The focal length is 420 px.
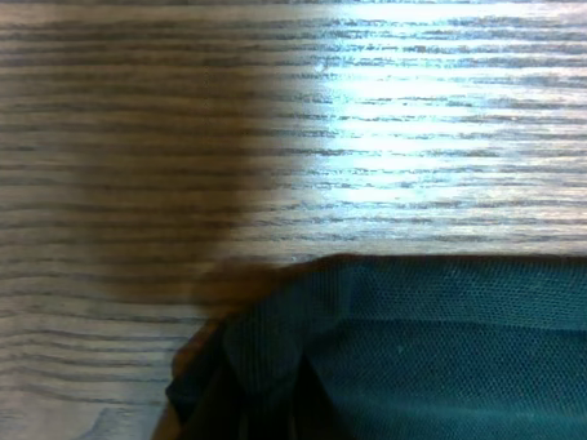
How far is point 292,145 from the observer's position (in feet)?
0.295

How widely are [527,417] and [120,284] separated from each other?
0.359ft

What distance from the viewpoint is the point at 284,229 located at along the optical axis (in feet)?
0.311

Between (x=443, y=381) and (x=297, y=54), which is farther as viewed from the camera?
(x=443, y=381)

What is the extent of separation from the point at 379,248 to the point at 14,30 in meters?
0.089

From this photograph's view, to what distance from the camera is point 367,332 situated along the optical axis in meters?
0.105

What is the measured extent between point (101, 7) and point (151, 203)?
0.040 metres

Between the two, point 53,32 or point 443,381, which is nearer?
point 53,32

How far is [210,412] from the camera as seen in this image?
0.063 meters

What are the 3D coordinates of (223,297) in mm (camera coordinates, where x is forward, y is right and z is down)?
(98, -16, 18)

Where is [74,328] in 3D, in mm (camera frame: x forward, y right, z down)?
(97, -52, 26)

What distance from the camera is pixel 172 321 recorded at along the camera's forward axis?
99 millimetres

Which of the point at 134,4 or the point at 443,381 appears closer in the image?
the point at 134,4

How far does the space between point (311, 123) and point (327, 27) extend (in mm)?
19

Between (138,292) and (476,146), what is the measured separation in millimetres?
83

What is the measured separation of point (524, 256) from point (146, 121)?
0.092 m

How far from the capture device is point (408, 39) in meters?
0.086

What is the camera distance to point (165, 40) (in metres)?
0.082

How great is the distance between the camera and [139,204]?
9.1 centimetres

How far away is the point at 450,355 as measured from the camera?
0.351 ft

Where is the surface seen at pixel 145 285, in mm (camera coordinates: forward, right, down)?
(96, -34, 15)
